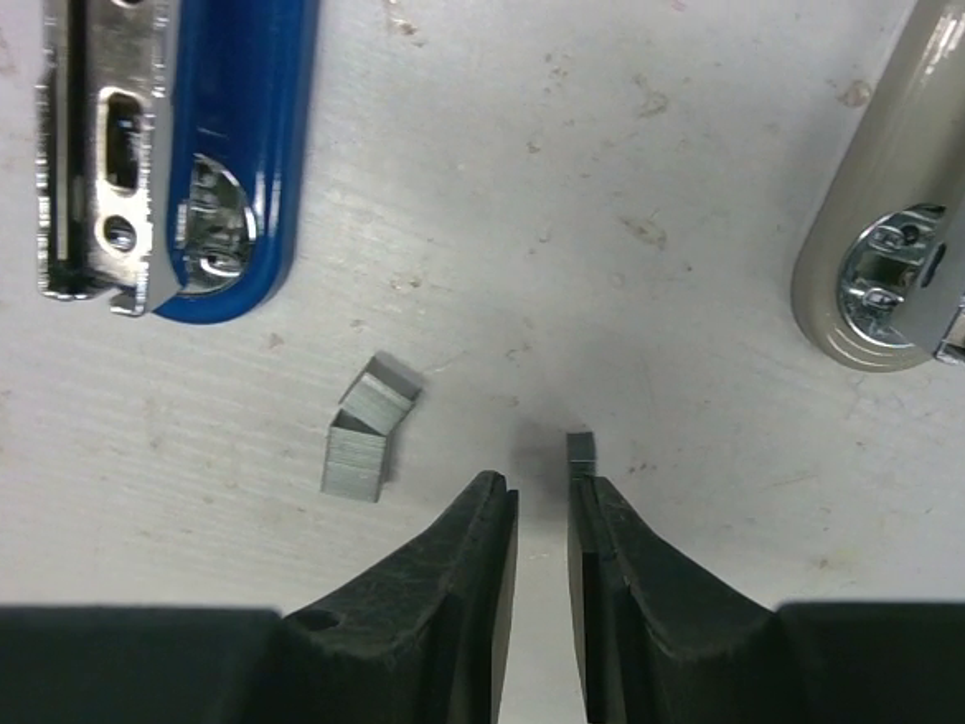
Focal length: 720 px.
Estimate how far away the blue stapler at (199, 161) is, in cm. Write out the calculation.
Actual span ~ 4.2 cm
Edge pixels: (37, 161), (302, 161)
Span in pixels = 302 - 37 = 265 px
Distance from the camera = focal length * actual span / span in pixels = 720 * 4.2 / 265 = 11.4 cm
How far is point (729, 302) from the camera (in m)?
0.147
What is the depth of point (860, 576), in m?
0.180
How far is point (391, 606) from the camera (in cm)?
7.6
